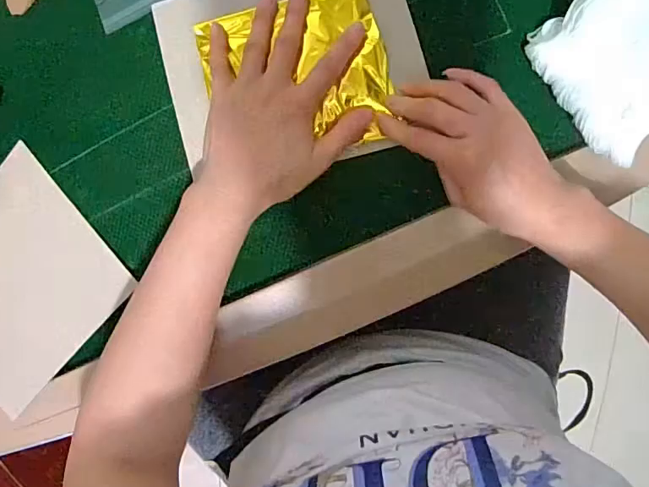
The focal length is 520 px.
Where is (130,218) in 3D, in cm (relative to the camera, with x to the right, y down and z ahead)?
(-15.3, -2.0, 38.8)

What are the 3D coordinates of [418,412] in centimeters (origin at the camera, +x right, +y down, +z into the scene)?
(6.3, 11.2, 33.0)

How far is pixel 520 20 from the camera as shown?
14.79 inches

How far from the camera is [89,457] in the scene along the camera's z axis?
0.283 m

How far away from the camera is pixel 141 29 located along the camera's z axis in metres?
0.372

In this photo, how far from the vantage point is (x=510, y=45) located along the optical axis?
376mm

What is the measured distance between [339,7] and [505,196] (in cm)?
18.8

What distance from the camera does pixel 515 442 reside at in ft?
0.834

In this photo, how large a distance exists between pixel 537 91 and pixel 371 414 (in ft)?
0.906

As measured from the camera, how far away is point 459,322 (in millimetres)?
488

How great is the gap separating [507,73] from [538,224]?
131 mm

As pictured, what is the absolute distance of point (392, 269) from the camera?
378 millimetres

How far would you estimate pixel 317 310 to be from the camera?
0.381 meters

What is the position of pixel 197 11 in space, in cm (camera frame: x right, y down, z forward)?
(-9.9, -18.0, 36.8)

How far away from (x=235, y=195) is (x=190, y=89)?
105 millimetres

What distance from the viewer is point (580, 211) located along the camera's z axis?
0.322 meters
